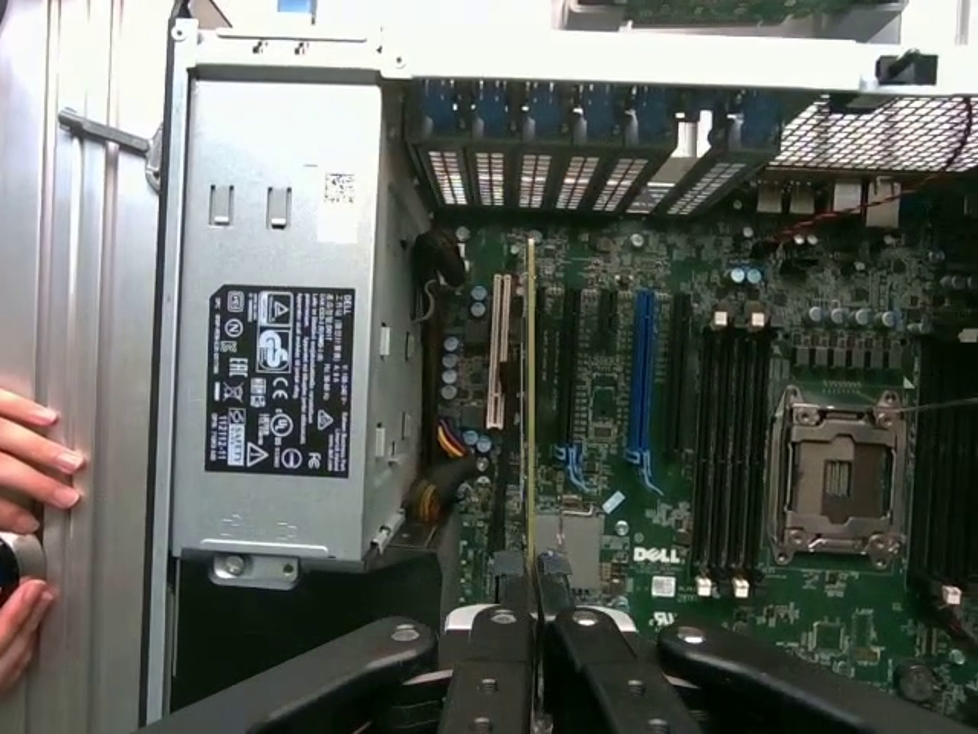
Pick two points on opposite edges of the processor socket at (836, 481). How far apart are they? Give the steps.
Physical size ≈ 8.3 cm
Opposite edges: (835, 553), (839, 406)
Size in pixels = sqrt((839 - 835)^2 + (553 - 406)^2) = 147 px
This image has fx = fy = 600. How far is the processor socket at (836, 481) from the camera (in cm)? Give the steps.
Depth = focal length * physical size / size in pixels = 600 * 8.3 / 147 = 33.9 cm
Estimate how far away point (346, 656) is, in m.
0.089
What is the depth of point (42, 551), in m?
0.373
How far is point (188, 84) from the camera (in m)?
0.201
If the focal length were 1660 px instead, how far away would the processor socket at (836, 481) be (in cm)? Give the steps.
Depth = focal length * physical size / size in pixels = 1660 * 8.3 / 147 = 93.7 cm
